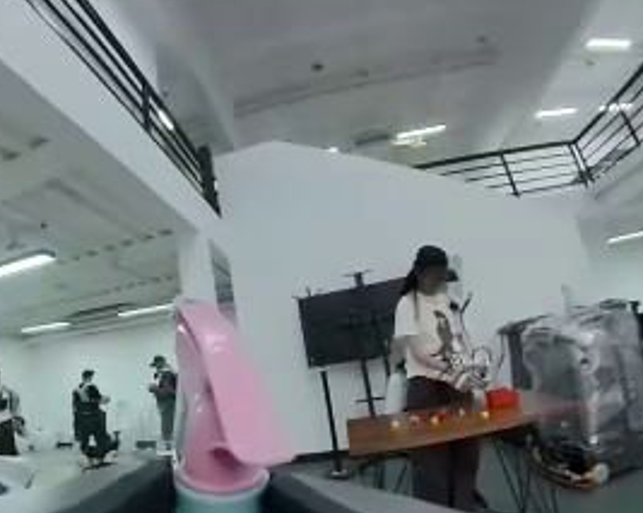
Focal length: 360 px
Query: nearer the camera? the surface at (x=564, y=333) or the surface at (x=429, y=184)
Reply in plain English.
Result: Going with the surface at (x=564, y=333).
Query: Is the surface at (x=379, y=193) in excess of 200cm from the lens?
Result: yep
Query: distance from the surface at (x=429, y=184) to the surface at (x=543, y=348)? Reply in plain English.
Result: Estimated: 183cm.
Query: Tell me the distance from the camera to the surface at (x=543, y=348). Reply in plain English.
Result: The camera is 214cm from the surface at (x=543, y=348).
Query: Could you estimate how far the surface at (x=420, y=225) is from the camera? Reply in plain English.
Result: I'd estimate 336cm.
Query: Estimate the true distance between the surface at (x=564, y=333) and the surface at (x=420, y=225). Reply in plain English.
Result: My estimate is 161cm.
